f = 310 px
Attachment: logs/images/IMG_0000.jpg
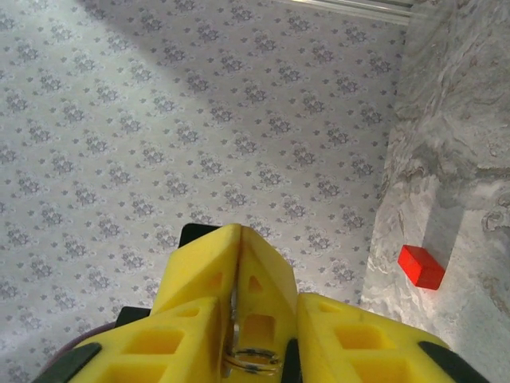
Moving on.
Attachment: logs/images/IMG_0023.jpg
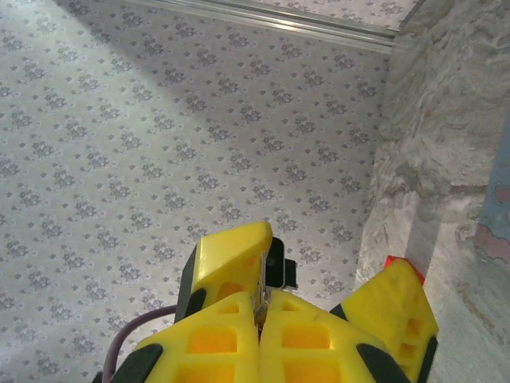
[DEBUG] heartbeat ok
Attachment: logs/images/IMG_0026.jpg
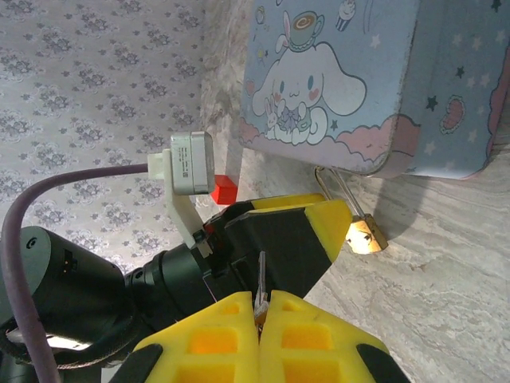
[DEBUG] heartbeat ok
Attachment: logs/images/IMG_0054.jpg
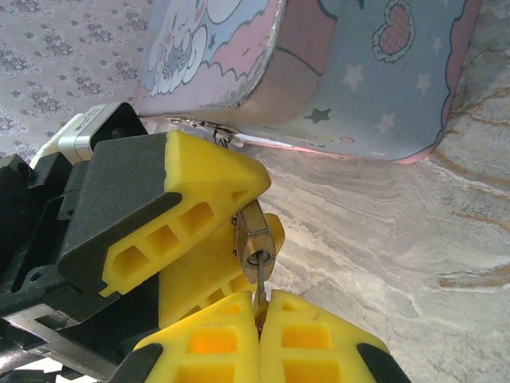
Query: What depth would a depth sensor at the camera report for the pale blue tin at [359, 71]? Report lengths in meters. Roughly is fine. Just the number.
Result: 0.08
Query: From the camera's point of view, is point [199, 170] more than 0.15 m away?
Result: no
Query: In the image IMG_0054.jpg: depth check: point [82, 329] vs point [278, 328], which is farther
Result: point [82, 329]
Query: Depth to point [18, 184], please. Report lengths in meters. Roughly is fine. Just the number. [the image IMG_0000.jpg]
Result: 0.68
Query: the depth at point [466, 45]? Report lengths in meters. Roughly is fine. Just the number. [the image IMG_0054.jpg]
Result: 0.10
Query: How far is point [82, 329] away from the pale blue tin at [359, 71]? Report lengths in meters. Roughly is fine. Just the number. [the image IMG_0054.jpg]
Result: 0.12
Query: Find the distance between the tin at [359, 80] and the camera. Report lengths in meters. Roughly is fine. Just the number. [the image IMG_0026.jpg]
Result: 0.14
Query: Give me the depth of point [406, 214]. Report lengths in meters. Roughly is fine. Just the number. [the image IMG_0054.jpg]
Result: 0.11
